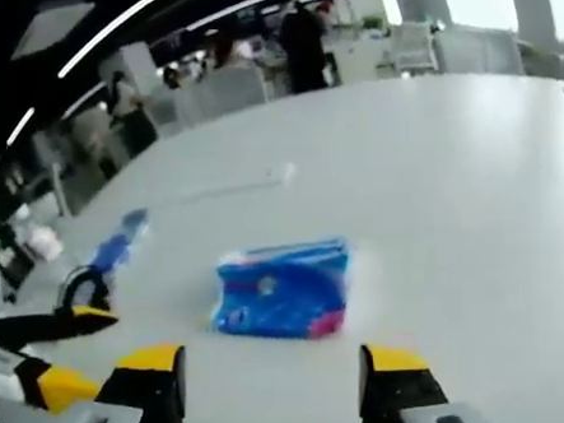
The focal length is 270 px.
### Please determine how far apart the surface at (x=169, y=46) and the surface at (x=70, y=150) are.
2619 mm

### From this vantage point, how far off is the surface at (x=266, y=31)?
2767 mm

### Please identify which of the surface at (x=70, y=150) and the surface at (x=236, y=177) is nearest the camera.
The surface at (x=236, y=177)

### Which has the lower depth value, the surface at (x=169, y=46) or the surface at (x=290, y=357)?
The surface at (x=290, y=357)

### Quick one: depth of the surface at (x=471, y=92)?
562 mm

